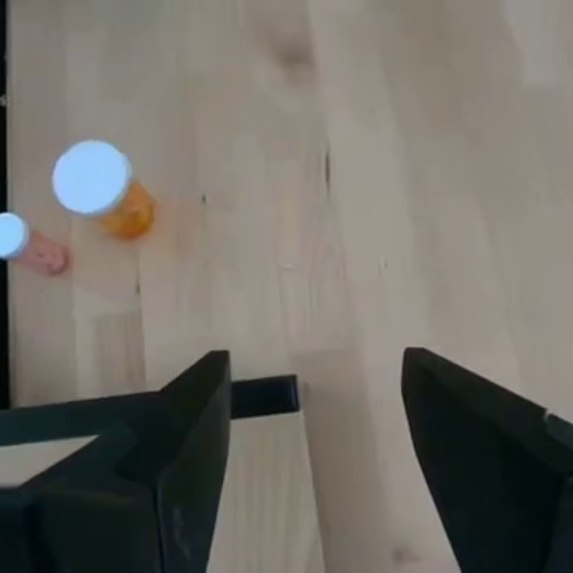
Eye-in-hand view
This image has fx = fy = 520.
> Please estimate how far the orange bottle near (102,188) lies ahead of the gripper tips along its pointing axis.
Roughly 20.0 cm.
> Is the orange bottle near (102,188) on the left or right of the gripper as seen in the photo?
Left.
